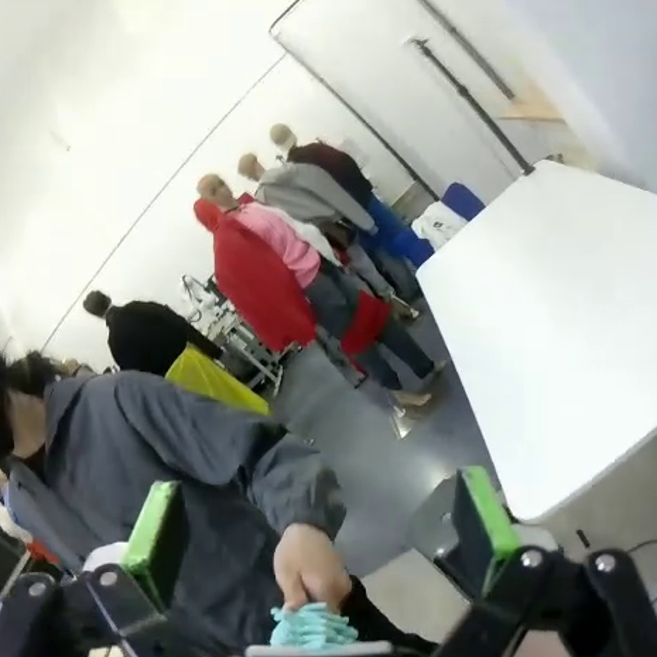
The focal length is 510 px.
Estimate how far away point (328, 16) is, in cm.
291.9
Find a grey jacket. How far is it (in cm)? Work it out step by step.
Pixel: (303, 191)
Endpoints: (266, 172), (375, 227)
Span in pixels = sqrt((375 - 266)^2 + (227 - 172)^2) = 122 px
Actual span: about 75.6 cm
Distance from the camera = focal length * actual span / span in pixels = 510 * 75.6 / 122 = 316.0 cm
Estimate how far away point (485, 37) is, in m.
2.703
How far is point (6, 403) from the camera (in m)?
0.710
